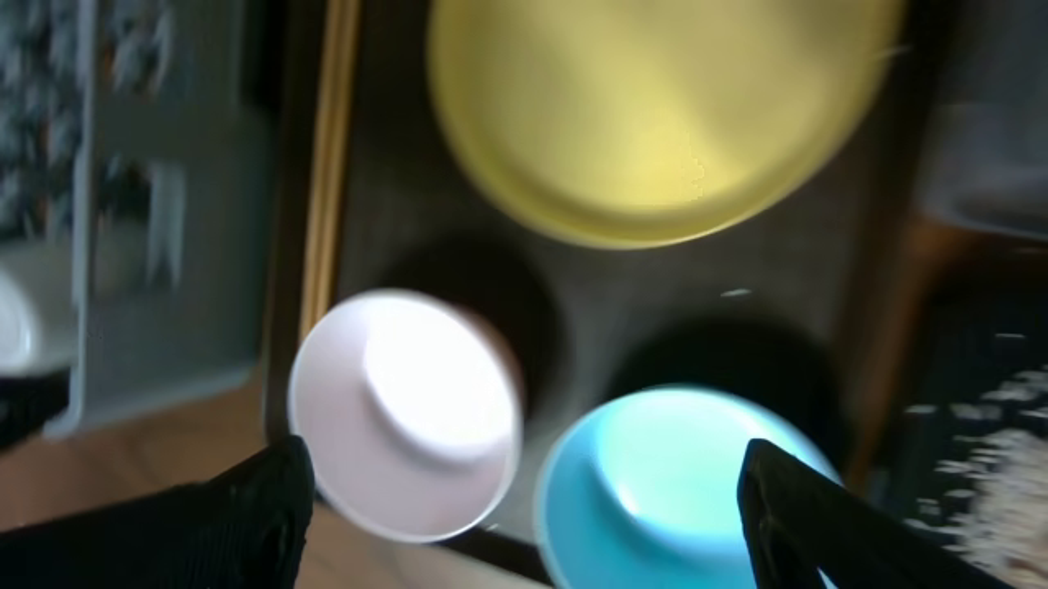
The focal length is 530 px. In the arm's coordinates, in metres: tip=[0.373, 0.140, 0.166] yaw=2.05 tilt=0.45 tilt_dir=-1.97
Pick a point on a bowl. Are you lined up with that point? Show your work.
Bowl: at (639, 522)
Spot straight below the gripper: (624, 334)
Offset right in the image ≈ 0.010 m
Offset up in the image ≈ -0.093 m
Image right, in the arm's axes = (cos(yaw), sin(yaw)) = (cos(2.05), sin(2.05)) = (-0.461, 0.887)
Image up, in the arm's axes = (-sin(yaw), cos(yaw)) = (-0.887, -0.461)
Move = offset right × image right + offset up × image up = 0.010 × (-0.461, 0.887) + (-0.093) × (-0.887, -0.461) = (0.078, 0.052) m
Target = tip + move = (0.373, 0.140) + (0.078, 0.052) = (0.451, 0.192) m
Length of the move = √(0.078² + 0.052²) = 0.094 m
Lined up (within 0.02 m)? 0.094 ≥ 0.02, so no
